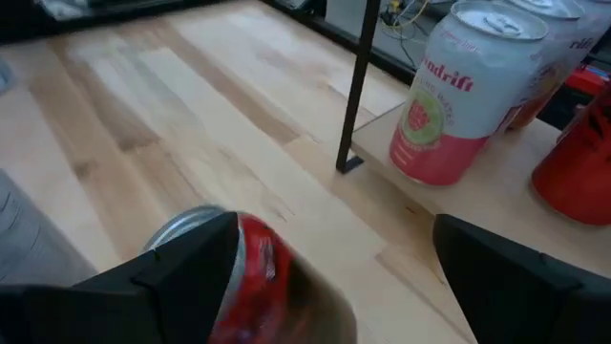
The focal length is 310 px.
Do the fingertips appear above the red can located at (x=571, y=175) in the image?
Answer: no
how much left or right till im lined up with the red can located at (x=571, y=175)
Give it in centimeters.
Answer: 18 cm to the right
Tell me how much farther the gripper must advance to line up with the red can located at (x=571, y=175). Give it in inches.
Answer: 5 in
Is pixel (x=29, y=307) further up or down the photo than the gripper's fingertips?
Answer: down
